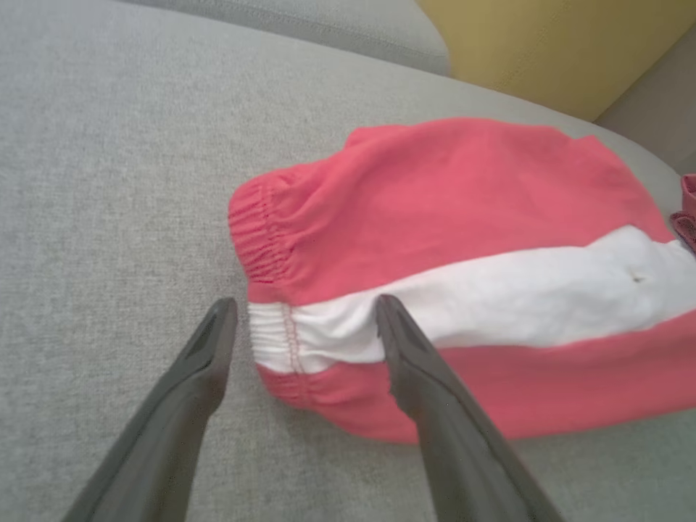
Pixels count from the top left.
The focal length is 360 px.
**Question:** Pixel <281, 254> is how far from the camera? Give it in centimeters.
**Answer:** I'd say 10.2 centimeters.

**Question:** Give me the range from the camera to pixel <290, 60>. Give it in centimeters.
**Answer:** Close to 27.1 centimeters.

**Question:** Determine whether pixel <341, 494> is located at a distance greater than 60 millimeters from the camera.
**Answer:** yep

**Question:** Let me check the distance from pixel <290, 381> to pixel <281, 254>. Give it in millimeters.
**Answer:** ~39 millimeters

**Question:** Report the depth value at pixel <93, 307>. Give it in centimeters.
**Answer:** 11.0 centimeters.

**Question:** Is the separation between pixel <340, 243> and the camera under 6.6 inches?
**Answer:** yep

